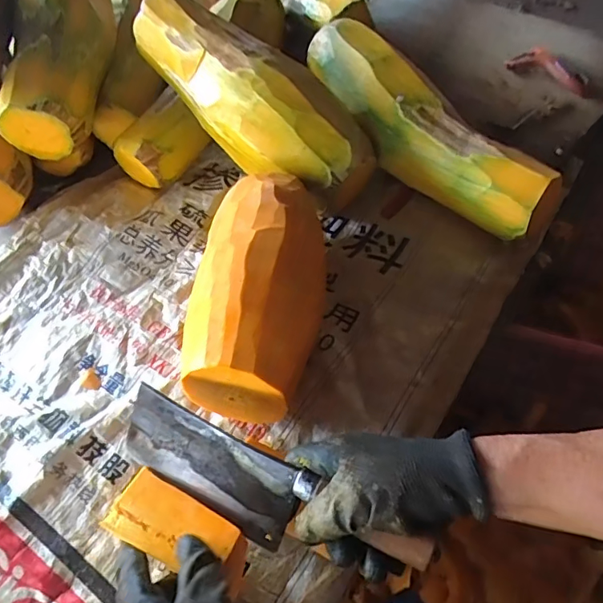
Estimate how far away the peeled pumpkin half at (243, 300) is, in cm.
48.1
